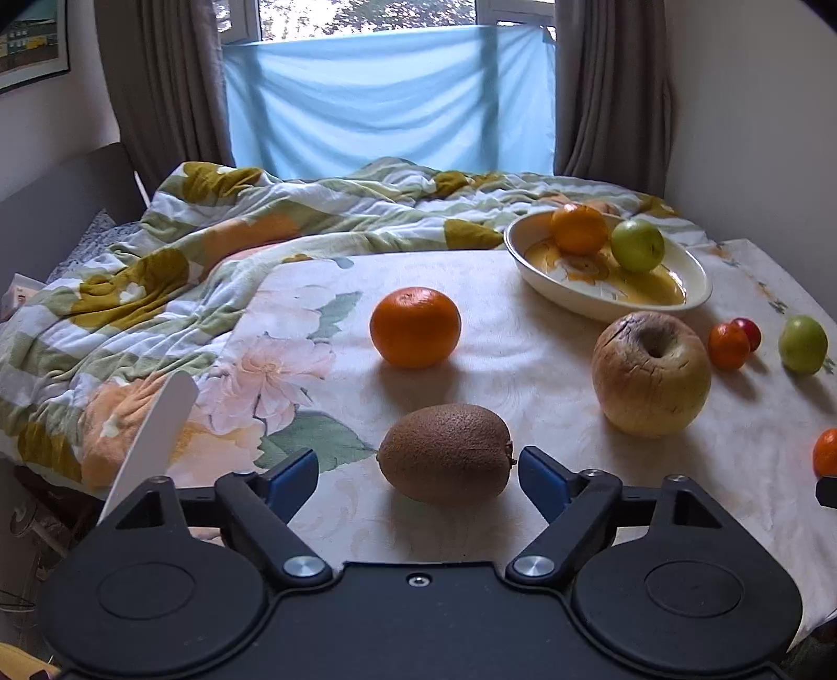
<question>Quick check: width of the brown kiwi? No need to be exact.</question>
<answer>approx. 6 cm</answer>
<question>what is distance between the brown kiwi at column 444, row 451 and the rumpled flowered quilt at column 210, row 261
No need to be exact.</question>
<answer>approx. 84 cm</answer>
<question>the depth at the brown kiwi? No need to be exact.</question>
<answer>approx. 16 cm</answer>
